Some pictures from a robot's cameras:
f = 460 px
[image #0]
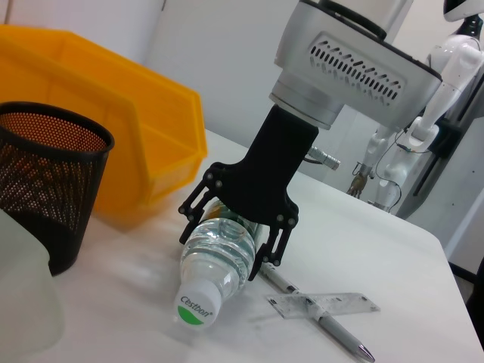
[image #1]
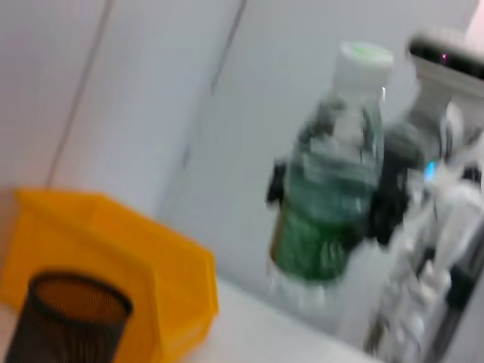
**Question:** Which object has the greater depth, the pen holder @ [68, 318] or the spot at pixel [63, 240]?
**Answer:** The spot at pixel [63, 240]

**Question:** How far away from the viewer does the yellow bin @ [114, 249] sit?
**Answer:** Approx. 449 mm

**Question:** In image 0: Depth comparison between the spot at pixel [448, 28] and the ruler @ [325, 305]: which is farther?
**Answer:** The spot at pixel [448, 28]

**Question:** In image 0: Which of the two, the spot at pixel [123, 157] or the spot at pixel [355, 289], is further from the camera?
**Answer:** The spot at pixel [355, 289]

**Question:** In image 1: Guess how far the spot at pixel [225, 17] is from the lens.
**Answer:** Approx. 837 mm

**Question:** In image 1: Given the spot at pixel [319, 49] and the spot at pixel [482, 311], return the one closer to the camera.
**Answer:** The spot at pixel [319, 49]

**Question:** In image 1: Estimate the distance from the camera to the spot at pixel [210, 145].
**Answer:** Approx. 924 mm

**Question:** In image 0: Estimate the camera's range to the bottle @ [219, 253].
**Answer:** Approx. 361 mm

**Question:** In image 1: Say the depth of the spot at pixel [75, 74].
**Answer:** Approx. 520 mm

